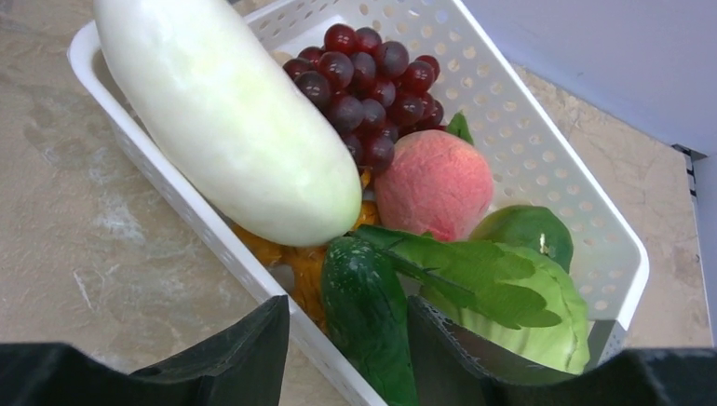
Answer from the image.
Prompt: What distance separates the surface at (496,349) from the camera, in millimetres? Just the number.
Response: 90

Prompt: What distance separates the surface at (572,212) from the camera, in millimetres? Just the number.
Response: 284

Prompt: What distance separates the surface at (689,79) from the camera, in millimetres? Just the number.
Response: 417

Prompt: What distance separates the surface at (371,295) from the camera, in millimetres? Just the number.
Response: 155

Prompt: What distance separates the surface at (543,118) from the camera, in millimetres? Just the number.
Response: 263

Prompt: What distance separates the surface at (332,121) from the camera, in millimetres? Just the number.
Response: 209

